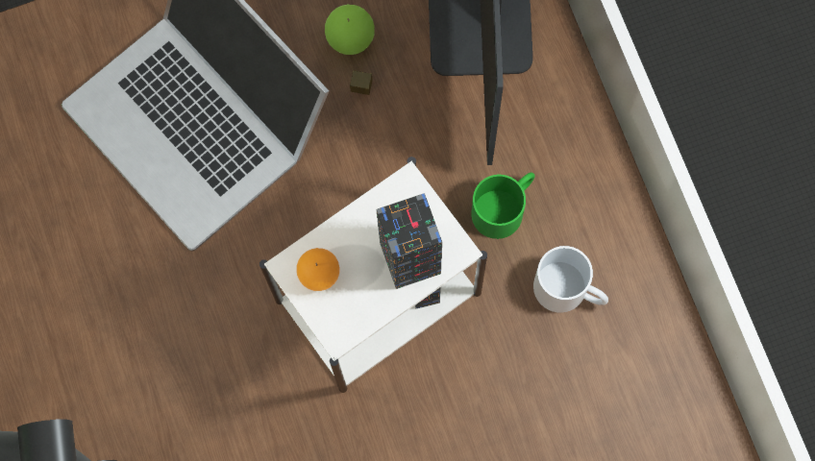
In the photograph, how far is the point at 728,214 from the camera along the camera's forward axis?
11.230ft

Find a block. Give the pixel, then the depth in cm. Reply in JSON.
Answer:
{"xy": [360, 83], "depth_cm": 264.9}

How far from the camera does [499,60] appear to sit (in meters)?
2.174

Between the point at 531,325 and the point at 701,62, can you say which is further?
the point at 701,62

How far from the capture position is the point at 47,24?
2.714 metres

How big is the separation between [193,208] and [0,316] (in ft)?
1.158

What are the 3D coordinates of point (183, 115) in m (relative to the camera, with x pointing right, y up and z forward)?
(-0.369, 0.189, 2.658)

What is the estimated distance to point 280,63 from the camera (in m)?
2.512

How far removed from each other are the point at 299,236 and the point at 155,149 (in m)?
0.279

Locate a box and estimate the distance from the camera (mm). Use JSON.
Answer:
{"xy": [409, 240], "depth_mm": 2144}

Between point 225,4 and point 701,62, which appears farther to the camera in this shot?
point 701,62

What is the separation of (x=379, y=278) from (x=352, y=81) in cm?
44.9

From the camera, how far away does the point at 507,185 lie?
259.0cm

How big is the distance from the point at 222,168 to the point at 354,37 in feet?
0.992

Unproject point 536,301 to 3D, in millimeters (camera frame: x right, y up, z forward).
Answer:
(207, -113, 2589)

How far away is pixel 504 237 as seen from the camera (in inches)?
102.86

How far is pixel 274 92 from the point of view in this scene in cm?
257.0

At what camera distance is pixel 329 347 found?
7.575 ft
